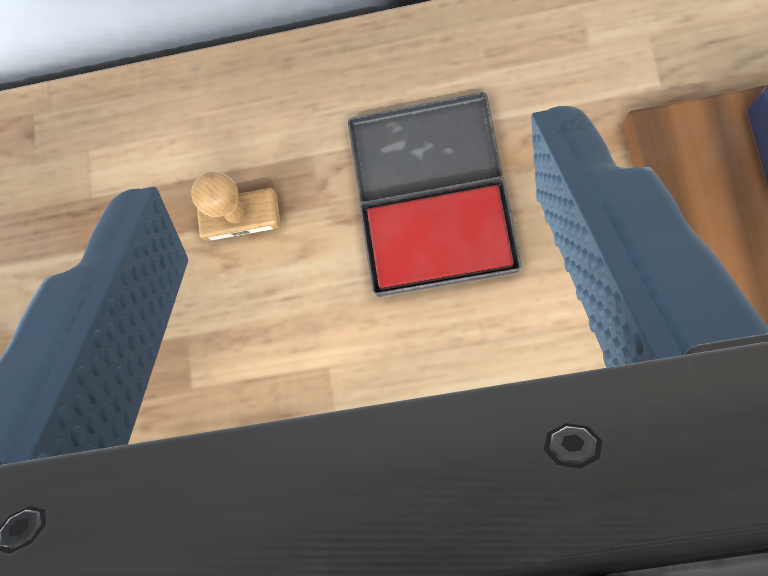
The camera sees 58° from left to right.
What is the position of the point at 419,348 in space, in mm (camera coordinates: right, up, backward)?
(26, -45, -518)

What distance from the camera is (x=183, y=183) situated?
56.5 cm

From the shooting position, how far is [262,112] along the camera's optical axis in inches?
22.35

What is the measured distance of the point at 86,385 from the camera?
107mm

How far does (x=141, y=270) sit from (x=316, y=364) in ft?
1.299

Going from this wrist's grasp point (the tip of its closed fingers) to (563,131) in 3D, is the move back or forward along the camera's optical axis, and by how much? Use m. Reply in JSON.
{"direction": "back", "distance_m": 0.020}

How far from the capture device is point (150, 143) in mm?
575

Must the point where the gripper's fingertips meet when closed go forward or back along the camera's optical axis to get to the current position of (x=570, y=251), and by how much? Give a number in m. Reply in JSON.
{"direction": "back", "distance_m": 0.030}

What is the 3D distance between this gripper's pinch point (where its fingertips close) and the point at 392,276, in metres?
0.365

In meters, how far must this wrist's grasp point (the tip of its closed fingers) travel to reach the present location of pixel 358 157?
0.404

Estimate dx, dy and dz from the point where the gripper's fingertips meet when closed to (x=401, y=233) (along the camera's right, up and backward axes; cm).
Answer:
(2.0, 1.9, -37.0)

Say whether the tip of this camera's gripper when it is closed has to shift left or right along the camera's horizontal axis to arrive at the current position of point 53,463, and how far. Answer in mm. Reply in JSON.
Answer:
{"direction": "left", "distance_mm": 26}

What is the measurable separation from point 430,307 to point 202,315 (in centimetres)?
17.7

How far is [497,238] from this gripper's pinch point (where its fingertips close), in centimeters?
37.2

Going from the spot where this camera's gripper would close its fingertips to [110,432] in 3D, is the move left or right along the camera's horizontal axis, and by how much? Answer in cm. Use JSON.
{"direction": "left", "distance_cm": 3.6}

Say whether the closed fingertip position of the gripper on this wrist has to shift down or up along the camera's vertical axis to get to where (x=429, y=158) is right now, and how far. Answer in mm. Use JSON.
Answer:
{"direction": "up", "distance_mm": 79}

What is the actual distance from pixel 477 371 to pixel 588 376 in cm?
45.0

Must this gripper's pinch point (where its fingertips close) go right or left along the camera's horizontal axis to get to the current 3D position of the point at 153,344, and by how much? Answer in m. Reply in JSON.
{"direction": "left", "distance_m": 0.037}

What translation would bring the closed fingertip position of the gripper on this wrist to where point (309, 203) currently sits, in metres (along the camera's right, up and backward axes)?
(-0.051, 0.045, -0.398)

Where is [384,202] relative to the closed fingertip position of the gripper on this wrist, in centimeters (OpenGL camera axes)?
(0.8, 4.4, -38.0)
